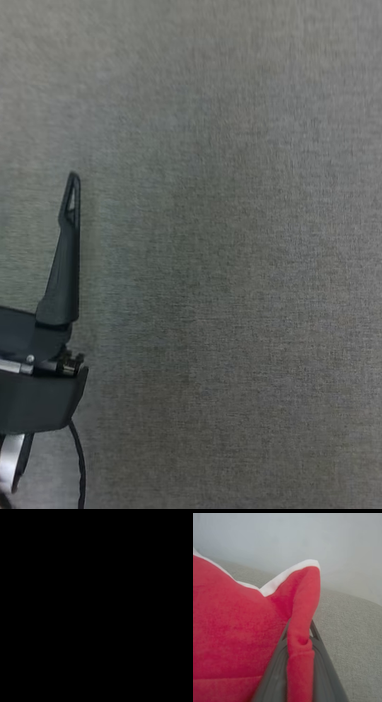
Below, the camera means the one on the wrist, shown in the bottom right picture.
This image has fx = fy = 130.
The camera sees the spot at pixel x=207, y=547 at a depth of 14.3 in.
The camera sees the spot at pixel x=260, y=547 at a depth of 13.2 in.
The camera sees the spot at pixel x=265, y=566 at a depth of 14.4 in.
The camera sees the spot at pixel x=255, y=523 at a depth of 11.9 in.
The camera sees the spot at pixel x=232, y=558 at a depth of 14.7 in.
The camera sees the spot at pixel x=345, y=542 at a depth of 11.2 in.
